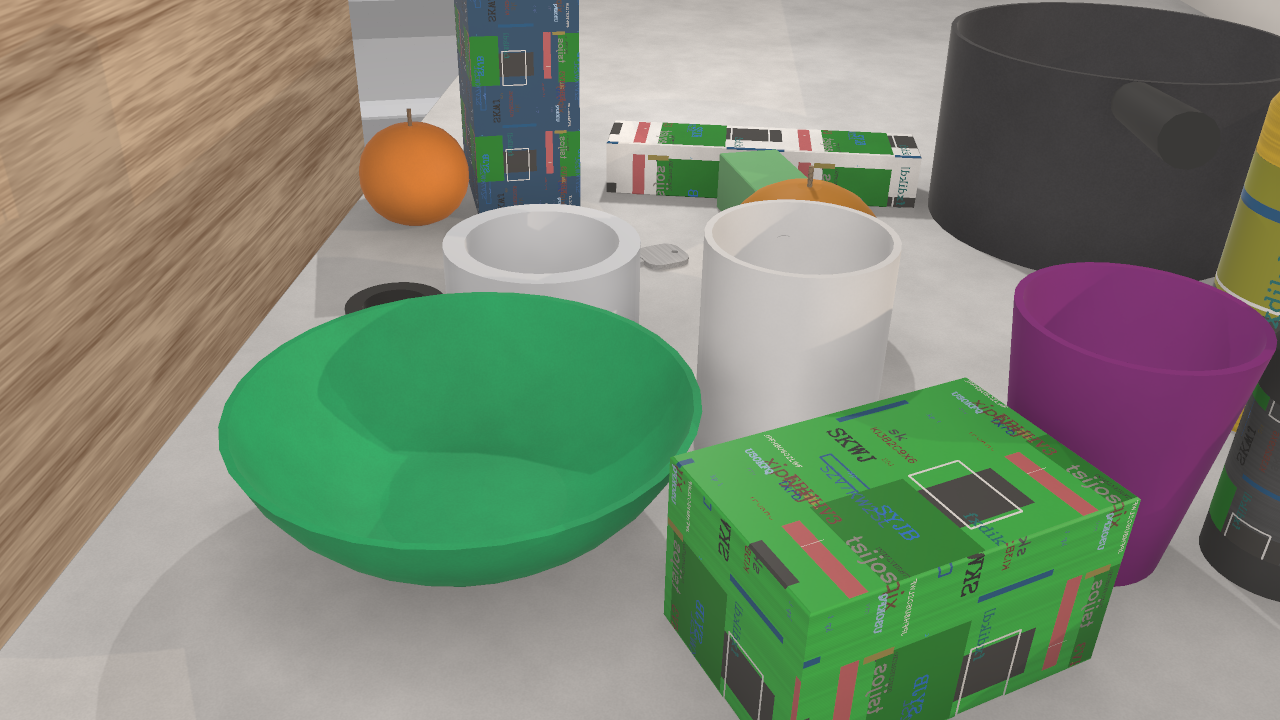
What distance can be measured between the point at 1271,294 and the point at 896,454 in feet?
0.720

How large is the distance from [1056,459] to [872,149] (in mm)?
393

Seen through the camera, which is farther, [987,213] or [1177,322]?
[987,213]

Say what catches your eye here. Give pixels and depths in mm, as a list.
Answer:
- mug [791, 320]: 392 mm
- box [700, 149]: 696 mm

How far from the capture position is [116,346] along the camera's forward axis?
3.071ft

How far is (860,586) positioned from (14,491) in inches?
29.09

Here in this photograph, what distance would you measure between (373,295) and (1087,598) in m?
0.356

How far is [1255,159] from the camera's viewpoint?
45.0cm

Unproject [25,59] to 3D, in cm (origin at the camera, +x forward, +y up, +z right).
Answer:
(79.1, 22.1, -45.3)

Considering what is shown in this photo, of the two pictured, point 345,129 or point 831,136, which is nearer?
point 831,136

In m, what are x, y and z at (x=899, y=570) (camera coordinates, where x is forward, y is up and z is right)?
(0.293, -0.057, 0.071)

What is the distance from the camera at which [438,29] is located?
13.286 feet

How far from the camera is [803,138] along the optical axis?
71.2 centimetres

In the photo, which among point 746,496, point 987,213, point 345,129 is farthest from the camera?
point 345,129

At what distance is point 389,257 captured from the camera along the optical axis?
62.2 centimetres

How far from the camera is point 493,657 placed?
0.354 meters

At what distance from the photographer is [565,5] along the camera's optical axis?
618 millimetres

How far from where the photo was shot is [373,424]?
17.58 inches
